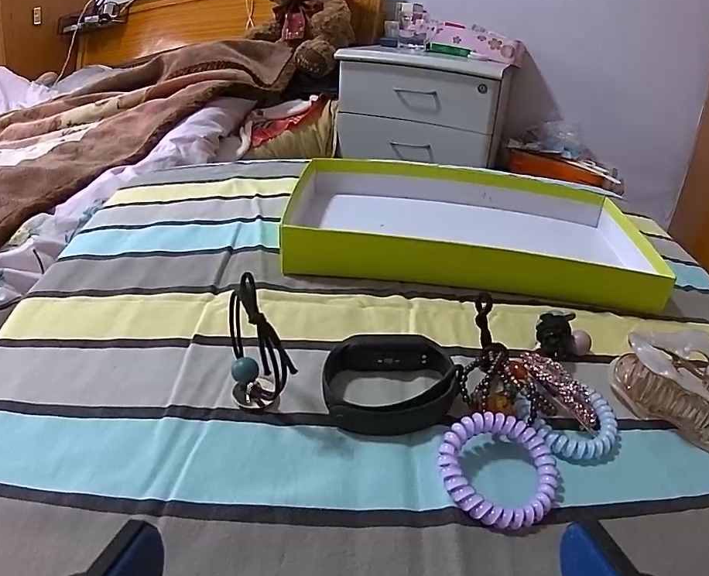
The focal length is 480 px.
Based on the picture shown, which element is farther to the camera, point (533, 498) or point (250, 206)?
point (250, 206)

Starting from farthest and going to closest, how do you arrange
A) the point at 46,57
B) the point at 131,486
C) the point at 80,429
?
the point at 46,57
the point at 80,429
the point at 131,486

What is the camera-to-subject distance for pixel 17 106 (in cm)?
140.9

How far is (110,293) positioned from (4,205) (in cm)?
45.1

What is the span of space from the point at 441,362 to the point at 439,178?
23.8 centimetres

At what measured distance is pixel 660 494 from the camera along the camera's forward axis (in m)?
0.17

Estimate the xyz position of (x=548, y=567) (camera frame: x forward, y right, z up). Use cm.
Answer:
(14.7, 7.5, -10.3)

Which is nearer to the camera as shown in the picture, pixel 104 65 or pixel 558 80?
pixel 558 80

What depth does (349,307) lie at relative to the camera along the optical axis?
0.929ft

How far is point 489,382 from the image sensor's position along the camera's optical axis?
0.21 meters

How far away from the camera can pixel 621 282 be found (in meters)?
0.29

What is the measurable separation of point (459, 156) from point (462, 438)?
3.408 feet

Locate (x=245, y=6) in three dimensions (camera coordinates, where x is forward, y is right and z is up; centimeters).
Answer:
(151.4, -39.1, 106.4)

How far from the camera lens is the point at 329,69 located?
3.829ft

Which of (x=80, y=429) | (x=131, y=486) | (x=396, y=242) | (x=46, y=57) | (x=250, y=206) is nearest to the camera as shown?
(x=131, y=486)

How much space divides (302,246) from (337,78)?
1.06 m

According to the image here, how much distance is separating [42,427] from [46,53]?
2254 millimetres

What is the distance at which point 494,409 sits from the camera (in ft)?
0.67

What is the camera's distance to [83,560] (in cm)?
13.8

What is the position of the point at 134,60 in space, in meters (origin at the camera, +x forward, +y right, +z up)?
(1.751, -0.933, 1.039)

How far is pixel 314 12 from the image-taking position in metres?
1.19

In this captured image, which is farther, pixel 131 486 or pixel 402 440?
pixel 402 440

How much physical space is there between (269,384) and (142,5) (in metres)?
2.09
